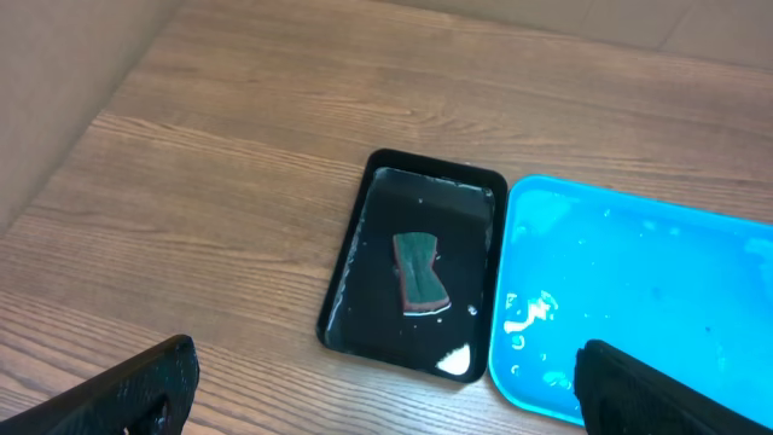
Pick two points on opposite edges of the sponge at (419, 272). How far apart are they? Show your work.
True span: about 10.2 cm
Edge pixels: (412, 233), (428, 313)
Span in pixels = sqrt((428 - 412)^2 + (313 - 233)^2) = 82 px
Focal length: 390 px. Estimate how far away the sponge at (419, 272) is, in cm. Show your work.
Depth = focal length * true span / span in pixels = 390 * 10.2 / 82 = 48.5 cm
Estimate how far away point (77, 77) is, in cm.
55.2
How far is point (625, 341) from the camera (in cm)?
45.5
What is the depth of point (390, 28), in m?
0.696
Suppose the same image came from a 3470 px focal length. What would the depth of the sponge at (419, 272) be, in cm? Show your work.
Depth = focal length * true span / span in pixels = 3470 * 10.2 / 82 = 431.6 cm
